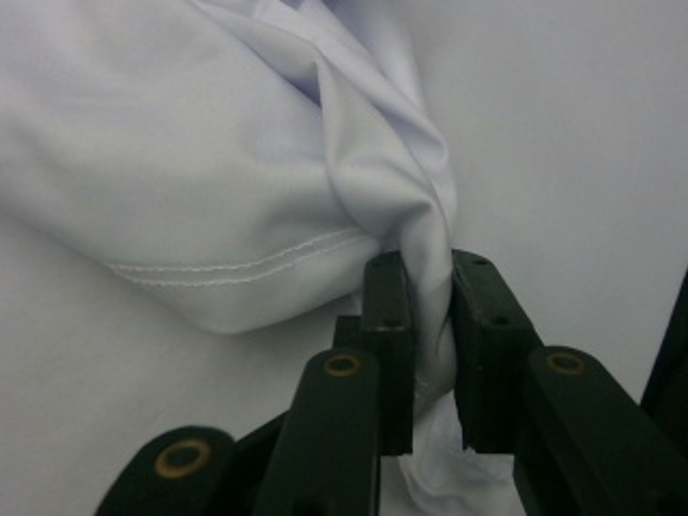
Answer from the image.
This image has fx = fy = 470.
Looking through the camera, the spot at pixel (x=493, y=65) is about 6 inches away.
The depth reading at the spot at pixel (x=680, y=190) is 6 inches.
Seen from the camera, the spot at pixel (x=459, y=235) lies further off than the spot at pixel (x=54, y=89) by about 1 inch.
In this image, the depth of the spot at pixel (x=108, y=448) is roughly 4 inches.
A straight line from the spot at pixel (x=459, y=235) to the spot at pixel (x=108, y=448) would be 4 inches long.
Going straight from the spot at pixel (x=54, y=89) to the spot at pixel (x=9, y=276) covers 2 inches.
